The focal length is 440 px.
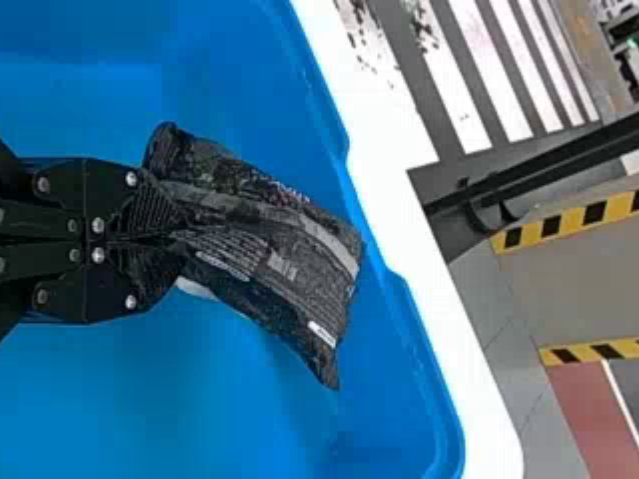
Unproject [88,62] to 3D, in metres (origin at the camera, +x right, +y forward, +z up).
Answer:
(-0.132, 0.245, 0.101)

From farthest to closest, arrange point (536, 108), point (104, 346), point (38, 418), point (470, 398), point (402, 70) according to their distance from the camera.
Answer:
point (536, 108), point (402, 70), point (470, 398), point (104, 346), point (38, 418)

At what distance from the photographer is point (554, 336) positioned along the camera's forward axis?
2.110 m

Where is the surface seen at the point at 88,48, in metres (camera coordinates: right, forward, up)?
(-0.127, 0.236, 0.105)

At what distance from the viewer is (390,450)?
26.5cm

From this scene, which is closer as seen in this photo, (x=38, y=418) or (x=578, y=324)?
(x=38, y=418)

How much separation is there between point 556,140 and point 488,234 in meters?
1.903

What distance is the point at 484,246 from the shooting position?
7.081 ft

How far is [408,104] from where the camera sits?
2064mm

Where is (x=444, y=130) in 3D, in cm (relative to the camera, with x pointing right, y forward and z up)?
(64.9, 225.0, 56.7)

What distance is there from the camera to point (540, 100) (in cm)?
360.2

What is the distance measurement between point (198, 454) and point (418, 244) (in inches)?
10.64

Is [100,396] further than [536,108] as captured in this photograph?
No

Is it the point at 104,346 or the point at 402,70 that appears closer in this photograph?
the point at 104,346

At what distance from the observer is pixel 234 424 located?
0.815ft

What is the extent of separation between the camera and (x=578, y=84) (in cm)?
479.6

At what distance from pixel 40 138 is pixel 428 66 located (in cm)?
243.8

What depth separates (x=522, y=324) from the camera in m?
2.175

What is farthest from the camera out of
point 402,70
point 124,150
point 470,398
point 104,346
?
point 402,70

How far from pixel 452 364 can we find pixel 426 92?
208.6 cm

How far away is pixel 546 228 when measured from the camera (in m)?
2.014

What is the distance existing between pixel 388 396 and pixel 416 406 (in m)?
0.018

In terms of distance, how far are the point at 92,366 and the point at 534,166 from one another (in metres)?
1.351
